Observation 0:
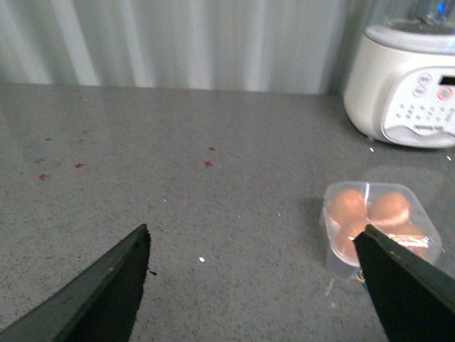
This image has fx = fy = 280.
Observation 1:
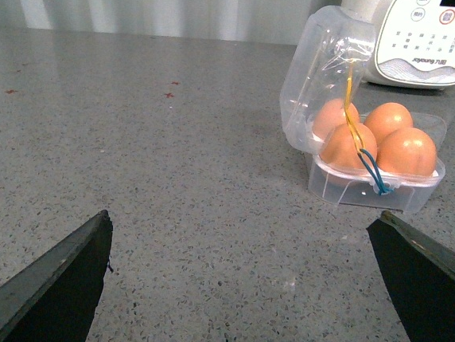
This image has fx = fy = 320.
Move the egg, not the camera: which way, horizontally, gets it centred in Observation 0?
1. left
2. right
1.
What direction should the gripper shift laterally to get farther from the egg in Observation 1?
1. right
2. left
2.
